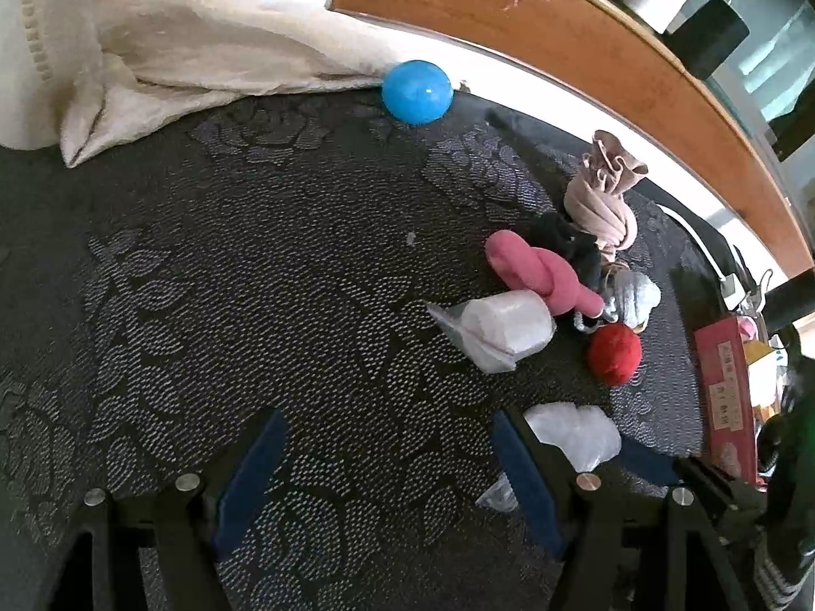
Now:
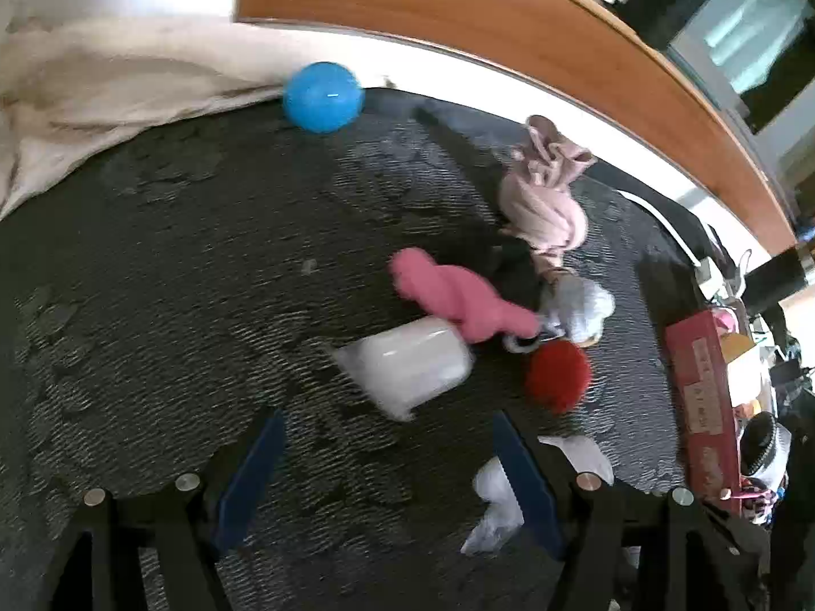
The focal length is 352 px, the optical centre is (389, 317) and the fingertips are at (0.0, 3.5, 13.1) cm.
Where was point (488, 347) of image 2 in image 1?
[561, 323]
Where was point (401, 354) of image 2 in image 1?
[506, 315]
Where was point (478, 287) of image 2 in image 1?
[563, 268]
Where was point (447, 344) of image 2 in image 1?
[537, 313]
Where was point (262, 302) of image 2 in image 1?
[369, 264]
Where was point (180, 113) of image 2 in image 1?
[279, 87]
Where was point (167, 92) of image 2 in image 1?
[267, 65]
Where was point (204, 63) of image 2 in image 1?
[308, 43]
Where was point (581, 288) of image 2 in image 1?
[635, 280]
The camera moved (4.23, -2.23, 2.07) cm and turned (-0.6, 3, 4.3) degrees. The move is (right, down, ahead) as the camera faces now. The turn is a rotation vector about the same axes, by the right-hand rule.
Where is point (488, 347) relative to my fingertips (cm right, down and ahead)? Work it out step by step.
Same point in image 1: (561, 323)
Lens distortion: too large to triangulate
Depth by eye ≈ 20.3 cm
Right of the camera ≈ 5.9 cm
Down from the camera ≈ 1.8 cm
Offset = (right, down, depth) - fingertips = (5.9, 1.8, 20.3) - (0.0, 3.5, 13.1) = (5.9, -1.7, 7.2) cm
Between the fingers? no
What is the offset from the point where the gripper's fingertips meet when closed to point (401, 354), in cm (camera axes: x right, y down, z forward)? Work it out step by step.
Same point in image 1: (506, 315)
Lens distortion: small
With the camera's turn undone = (506, 315) rotated by (0.6, -3, -4.3) degrees = (485, 303)
Disparity in x = 485 - 401 = 84 px
Pixels from centre = 485 - 389 = 96 px
Depth = (focal length * move right - pixels from centre * move ahead) / disparity = (352 * 4.23 - 96 * 2.07) / 84 = (1488.96 - 198.72) / 84 = 1290.24 / 84 = 15.4 cm
Right of the camera = (x - centre x) * depth / focal length = (401 - 389) * 15.4 / 352 = 0.5 cm
Down from the camera = (y - centre y) * depth / focal length = (354 - 317) * 15.4 / 352 = 1.6 cm
Offset = (right, down, depth) - fingertips = (0.5, 1.6, 15.4) - (0.0, 3.5, 13.1) = (0.5, -1.9, 2.3) cm
Between the fingers? no
